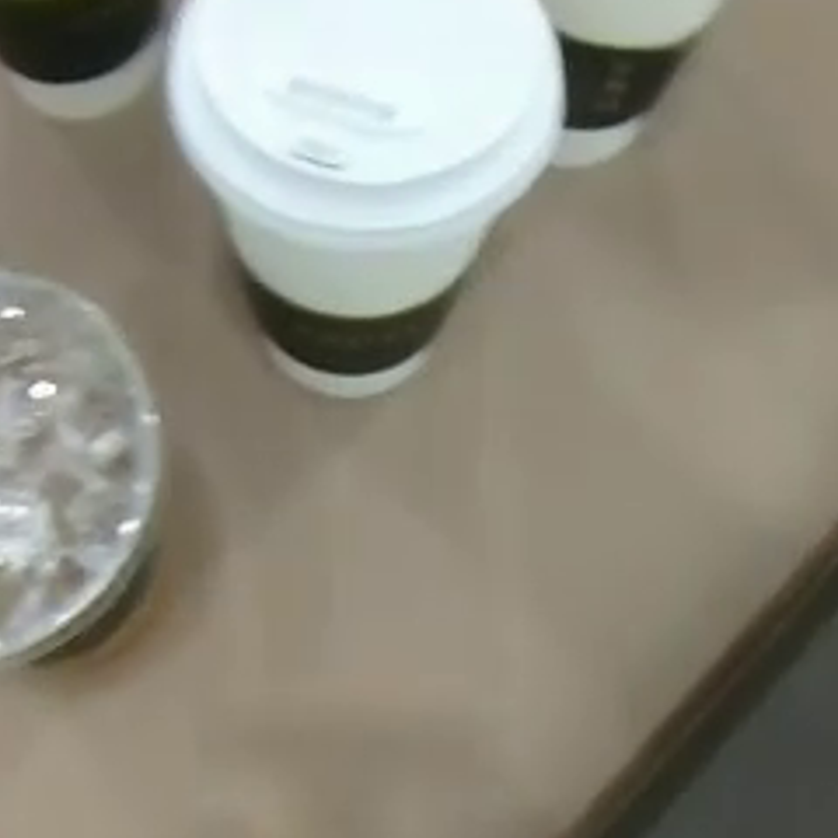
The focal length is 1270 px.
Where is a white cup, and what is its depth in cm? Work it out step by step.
Location: (364, 78)
Edges: (222, 205), (555, 61)
Size in pixels = √((555 − 222)² + (205 − 61)²) = 363 px
True size ≈ 8.2 cm
Distance from the camera = focal length × true size ÷ size in pixels = 1270 × 8.2 ÷ 363 = 28.7 cm
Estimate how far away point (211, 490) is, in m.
0.403
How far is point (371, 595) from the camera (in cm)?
40.7
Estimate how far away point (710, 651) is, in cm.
42.5
